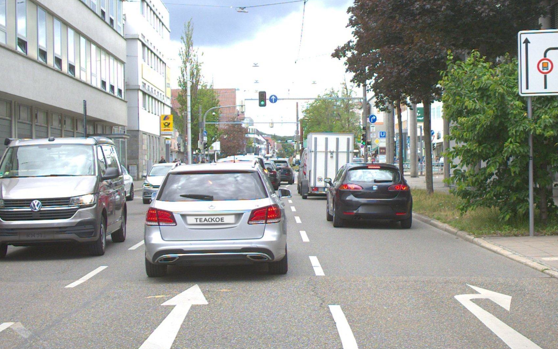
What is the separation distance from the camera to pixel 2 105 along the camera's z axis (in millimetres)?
41568

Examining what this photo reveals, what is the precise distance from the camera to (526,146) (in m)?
23.6

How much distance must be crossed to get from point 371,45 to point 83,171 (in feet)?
68.7

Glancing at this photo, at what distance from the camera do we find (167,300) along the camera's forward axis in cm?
1243

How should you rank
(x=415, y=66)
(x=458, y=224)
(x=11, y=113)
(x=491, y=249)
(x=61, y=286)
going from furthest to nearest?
(x=11, y=113) → (x=415, y=66) → (x=458, y=224) → (x=491, y=249) → (x=61, y=286)

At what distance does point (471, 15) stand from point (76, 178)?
40.6ft

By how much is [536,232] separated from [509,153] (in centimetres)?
152

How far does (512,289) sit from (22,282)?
6156 millimetres

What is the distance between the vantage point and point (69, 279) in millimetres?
14873

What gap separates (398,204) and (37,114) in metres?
26.9

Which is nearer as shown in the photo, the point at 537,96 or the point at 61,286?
the point at 61,286

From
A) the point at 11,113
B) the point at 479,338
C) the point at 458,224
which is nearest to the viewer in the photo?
the point at 479,338

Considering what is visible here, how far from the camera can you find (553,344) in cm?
934

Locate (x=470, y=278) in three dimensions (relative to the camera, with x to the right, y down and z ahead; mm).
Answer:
(2475, 1340, 14631)

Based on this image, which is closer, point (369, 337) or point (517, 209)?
point (369, 337)

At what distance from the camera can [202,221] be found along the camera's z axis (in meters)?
13.6

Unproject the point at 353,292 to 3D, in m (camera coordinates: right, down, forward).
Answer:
(0.85, 1.33, 12.94)

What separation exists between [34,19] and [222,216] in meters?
32.6

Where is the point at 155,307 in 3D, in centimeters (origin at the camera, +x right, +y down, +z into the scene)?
(-128, 138, 1178)

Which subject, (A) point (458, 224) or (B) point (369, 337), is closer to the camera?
(B) point (369, 337)

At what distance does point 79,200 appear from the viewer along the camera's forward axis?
18230 millimetres

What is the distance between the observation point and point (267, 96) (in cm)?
7642

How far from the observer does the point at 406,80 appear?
36544 mm
